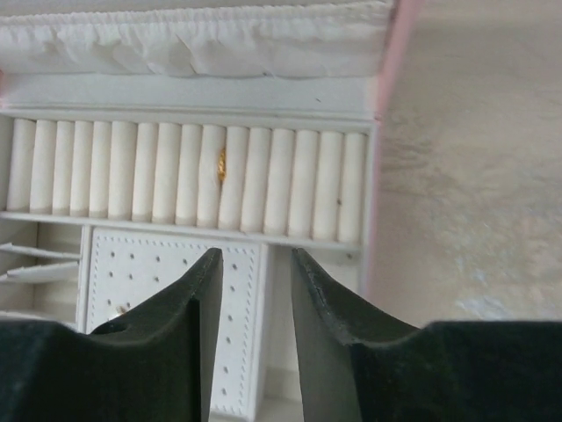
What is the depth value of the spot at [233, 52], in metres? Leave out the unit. 0.175
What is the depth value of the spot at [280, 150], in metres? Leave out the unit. 0.212
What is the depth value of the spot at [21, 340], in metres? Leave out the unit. 0.032
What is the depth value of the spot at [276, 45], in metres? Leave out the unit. 0.171
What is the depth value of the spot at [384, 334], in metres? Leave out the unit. 0.070
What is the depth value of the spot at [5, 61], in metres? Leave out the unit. 0.203
